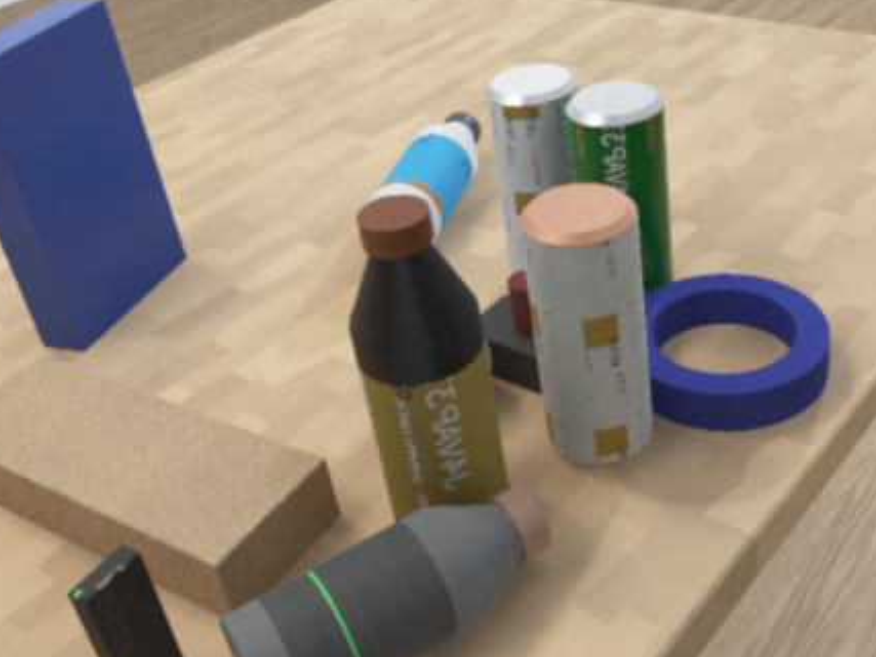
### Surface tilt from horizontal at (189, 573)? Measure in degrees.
90 degrees

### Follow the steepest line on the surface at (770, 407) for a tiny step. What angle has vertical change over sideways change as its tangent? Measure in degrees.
90 degrees

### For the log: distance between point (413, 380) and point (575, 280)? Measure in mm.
85 millimetres

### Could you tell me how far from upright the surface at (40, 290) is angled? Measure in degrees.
0 degrees

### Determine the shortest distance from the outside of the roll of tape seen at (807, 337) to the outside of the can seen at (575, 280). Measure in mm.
5 millimetres

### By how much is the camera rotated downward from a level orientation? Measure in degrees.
34 degrees

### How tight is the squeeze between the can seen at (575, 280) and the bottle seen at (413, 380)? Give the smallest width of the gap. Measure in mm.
31 millimetres

